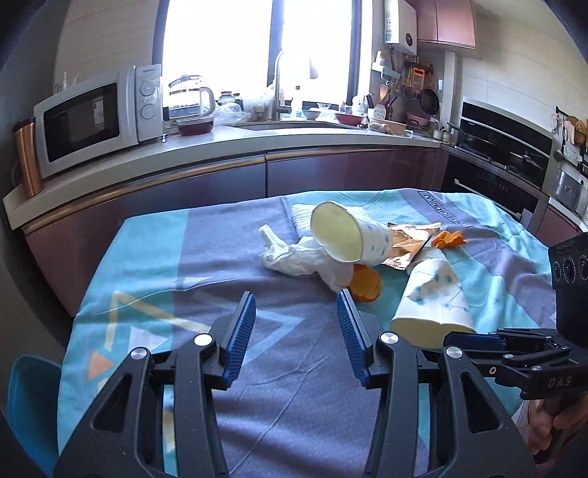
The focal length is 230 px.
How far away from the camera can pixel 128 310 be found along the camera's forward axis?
17.2 cm

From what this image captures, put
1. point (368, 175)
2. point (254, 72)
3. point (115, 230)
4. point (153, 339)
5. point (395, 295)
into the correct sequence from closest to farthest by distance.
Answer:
point (153, 339) < point (395, 295) < point (115, 230) < point (368, 175) < point (254, 72)

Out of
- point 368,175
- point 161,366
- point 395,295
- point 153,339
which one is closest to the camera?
point 161,366

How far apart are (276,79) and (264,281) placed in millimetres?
1096

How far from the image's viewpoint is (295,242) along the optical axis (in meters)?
0.295

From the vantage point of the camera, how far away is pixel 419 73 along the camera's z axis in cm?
140.1

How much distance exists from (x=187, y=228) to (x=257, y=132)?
1.382 feet

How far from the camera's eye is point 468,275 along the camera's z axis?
0.819ft

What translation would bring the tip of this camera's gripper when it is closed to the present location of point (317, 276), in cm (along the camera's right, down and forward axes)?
(2.4, 0.6, 10.9)

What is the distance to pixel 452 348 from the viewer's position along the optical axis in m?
0.063

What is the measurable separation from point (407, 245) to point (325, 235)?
10.8 cm

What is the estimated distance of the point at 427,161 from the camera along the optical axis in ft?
4.095

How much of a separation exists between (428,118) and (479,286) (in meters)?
1.966

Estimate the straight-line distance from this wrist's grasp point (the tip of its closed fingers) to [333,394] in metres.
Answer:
0.084

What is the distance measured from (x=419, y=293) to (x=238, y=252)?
206 millimetres

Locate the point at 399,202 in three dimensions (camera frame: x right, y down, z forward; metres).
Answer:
(0.214, -0.073, 0.428)

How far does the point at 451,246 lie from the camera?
30.4cm

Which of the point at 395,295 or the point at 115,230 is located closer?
the point at 395,295

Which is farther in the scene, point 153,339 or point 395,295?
point 395,295

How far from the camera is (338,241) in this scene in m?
0.221

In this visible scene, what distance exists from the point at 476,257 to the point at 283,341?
13.12 inches

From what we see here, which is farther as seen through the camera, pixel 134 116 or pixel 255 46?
pixel 255 46

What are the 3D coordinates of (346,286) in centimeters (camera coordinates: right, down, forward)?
(5.0, 4.7, 21.5)

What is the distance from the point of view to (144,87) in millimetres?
431

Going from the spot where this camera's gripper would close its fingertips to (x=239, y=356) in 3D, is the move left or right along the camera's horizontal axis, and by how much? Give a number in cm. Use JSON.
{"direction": "left", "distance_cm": 2.2}

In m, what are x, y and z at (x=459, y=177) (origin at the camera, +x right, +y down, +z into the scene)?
(1.138, -0.426, 1.231)

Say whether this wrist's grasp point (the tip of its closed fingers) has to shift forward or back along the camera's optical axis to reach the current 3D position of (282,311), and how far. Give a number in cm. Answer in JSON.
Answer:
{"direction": "forward", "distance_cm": 7.1}
